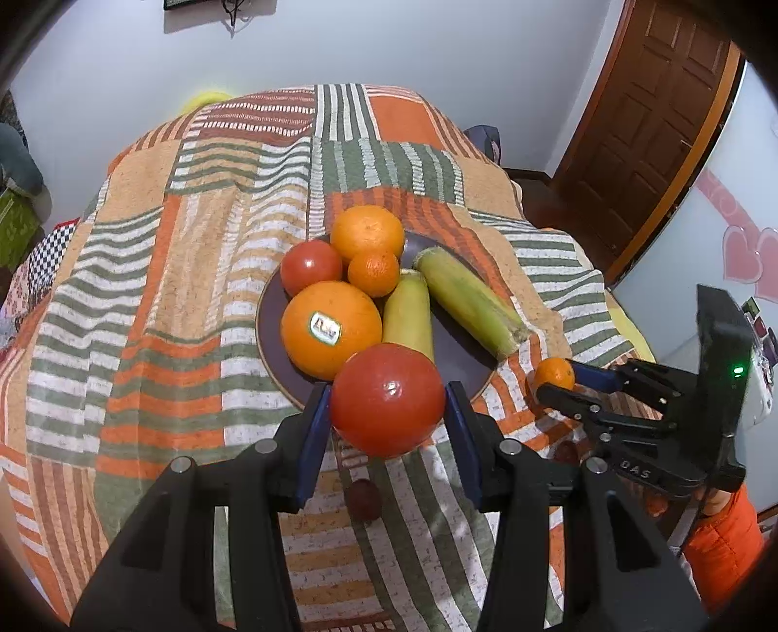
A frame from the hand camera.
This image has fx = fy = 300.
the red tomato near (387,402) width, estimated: 4.1 centimetres.
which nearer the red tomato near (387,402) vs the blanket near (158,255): The red tomato.
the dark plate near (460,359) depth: 21.9 centimetres.
